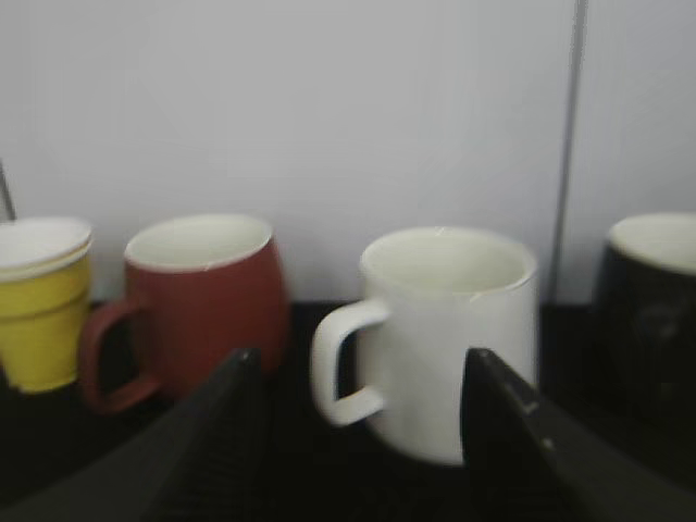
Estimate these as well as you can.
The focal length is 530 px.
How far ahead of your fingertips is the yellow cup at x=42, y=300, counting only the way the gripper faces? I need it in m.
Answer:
Roughly 0.157 metres.
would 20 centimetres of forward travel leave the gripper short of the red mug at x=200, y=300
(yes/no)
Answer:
No
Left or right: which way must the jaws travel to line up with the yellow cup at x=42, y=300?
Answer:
left
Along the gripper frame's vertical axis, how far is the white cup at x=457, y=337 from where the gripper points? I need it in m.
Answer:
You'd move 0.038 metres down.
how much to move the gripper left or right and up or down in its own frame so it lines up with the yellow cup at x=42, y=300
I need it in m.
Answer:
Move 0.166 metres left and 0.056 metres down.
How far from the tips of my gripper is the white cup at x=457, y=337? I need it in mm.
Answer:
That's about 107 millimetres.
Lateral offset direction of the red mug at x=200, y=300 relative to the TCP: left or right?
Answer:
Looks like left.
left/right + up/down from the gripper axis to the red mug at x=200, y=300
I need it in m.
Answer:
Go 0.076 metres left and 0.045 metres down.
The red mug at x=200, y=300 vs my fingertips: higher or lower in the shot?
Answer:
In the shot, the red mug at x=200, y=300 appears higher than the fingertips.
